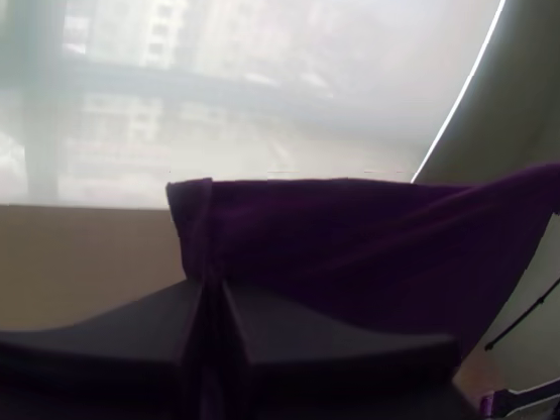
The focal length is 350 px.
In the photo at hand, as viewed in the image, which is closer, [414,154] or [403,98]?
[403,98]

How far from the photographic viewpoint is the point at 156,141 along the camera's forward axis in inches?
33.38

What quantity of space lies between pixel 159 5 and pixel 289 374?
2.560 feet

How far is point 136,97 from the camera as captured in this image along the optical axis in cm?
74.5

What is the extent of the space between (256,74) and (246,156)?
255mm

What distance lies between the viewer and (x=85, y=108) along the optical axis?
699 mm

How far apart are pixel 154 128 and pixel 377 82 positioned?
679mm

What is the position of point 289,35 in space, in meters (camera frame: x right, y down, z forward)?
(0.038, -0.434, 0.802)

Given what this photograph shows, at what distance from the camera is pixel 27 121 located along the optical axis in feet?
2.113

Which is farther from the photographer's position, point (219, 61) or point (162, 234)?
point (219, 61)

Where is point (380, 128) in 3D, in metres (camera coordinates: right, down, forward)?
(0.352, -0.269, 1.137)

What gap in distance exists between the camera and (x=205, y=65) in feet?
2.519

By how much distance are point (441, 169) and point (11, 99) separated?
1.501 metres

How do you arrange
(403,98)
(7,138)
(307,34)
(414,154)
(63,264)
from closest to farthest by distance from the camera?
(63,264) < (7,138) < (307,34) < (403,98) < (414,154)

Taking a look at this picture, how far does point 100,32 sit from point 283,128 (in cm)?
56.6

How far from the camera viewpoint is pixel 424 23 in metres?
0.911

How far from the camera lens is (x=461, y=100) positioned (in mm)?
1188

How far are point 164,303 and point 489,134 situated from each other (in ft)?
4.967

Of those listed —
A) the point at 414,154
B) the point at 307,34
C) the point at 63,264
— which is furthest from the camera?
the point at 414,154

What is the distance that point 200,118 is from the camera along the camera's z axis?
2.815ft

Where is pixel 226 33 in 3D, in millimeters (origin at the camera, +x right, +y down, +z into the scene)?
(-112, -412, 736)

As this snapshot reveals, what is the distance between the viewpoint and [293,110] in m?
0.963

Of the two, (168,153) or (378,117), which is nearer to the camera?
(168,153)
